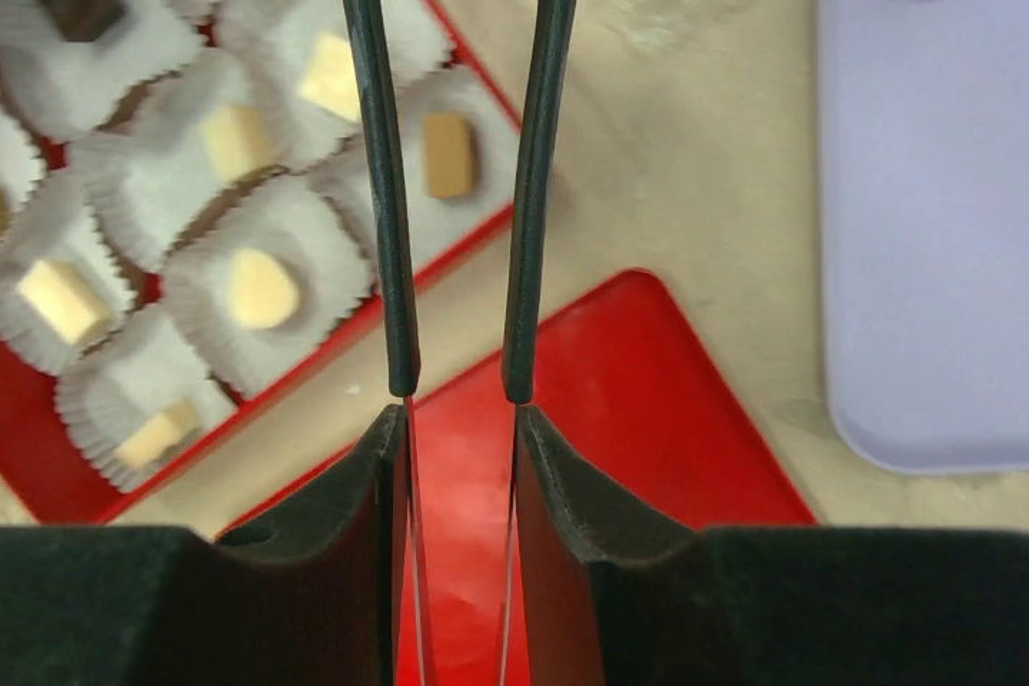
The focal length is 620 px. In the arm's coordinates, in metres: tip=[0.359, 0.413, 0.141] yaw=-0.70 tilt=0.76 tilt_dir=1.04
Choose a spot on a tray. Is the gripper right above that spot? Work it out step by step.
Tray: at (941, 70)
Where the gripper would land: (511, 348)
Offset right in the picture: about 0.157 m
Offset up in the picture: about 0.106 m
Picture right, in the arm's axes = (cos(yaw), sin(yaw)) = (cos(-0.70), sin(-0.70)) = (0.765, -0.644)
Picture up, in the arm's axes = (-sin(yaw), cos(yaw)) = (0.644, 0.765)
Move = offset right * picture right + offset up * picture up = 0.157 * (0.765, -0.644) + 0.106 * (0.644, 0.765) = (0.188, -0.020) m
Goal = tip + move = (0.359, 0.413) + (0.188, -0.020) = (0.547, 0.393) m
Distance to move = sqrt(0.188^2 + (-0.020)^2) = 0.189 m
Lined up (within 0.02 m)? 0.189 >= 0.02, so no
